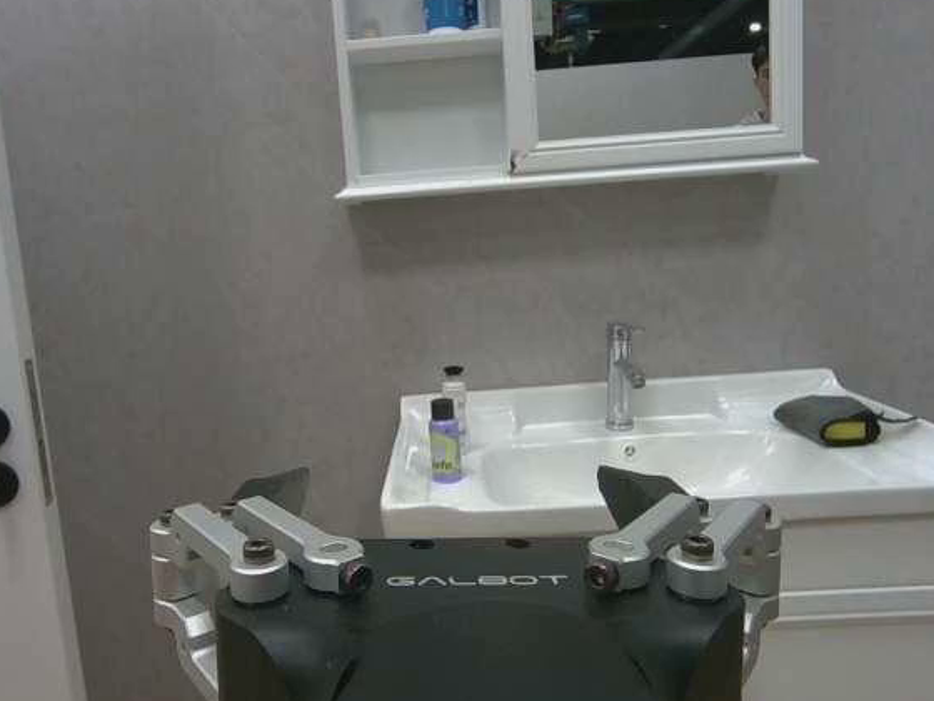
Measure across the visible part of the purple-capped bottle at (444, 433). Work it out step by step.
Physical size ≈ 12.6 cm
Edge pixels: (442, 397), (447, 482)
Size in the image = √((447 - 442)² + (482 - 397)²) = 85 px
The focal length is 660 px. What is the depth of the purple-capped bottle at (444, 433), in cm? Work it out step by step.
Depth = focal length · physical size / size in the image = 660 · 12.6 / 85 = 97.8 cm
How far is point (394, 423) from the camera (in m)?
1.255
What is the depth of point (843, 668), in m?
0.801
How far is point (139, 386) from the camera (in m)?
1.260
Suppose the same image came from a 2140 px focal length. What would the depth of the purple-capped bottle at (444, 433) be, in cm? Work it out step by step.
Depth = focal length · physical size / size in the image = 2140 · 12.6 / 85 = 317.2 cm
